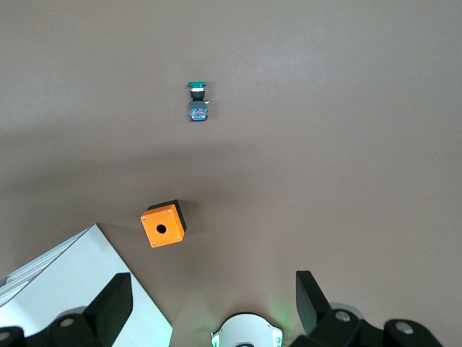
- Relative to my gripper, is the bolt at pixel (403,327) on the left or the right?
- Confirmed: right.
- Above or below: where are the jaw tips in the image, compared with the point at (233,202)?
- The jaw tips appear below the point at (233,202) in the image.
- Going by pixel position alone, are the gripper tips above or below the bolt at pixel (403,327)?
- The gripper tips appear above the bolt at pixel (403,327) in the image.
